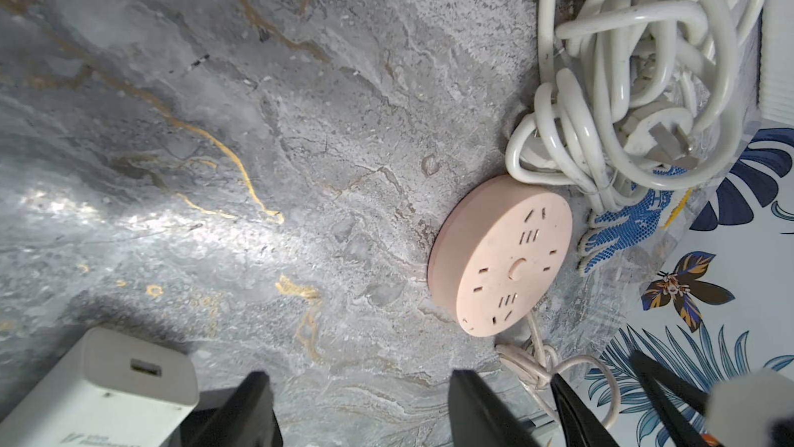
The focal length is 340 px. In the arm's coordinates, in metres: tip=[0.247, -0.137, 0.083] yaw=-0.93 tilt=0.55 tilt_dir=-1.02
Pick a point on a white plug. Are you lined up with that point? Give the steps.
White plug: at (87, 413)
Spot straight below the gripper: (276, 250)
Offset right in the image ≈ -0.073 m
Offset up in the image ≈ -0.017 m
Image right, in the arm's axes = (cos(yaw), sin(yaw)) = (cos(-0.93), sin(-0.93)) = (0.598, -0.802)
Image up, in the arm's axes = (-sin(yaw), cos(yaw)) = (0.802, 0.598)
Move = offset right · image right + offset up · image up = -0.073 · (0.598, -0.802) + (-0.017) · (0.802, 0.598) = (-0.057, 0.048) m
Target = tip + move = (0.247, -0.137) + (-0.057, 0.048) = (0.190, -0.089) m
Distance to move = √((-0.057)² + 0.048²) = 0.075 m
Lined up (within 0.02 m)? 0.075 ≥ 0.02, so no
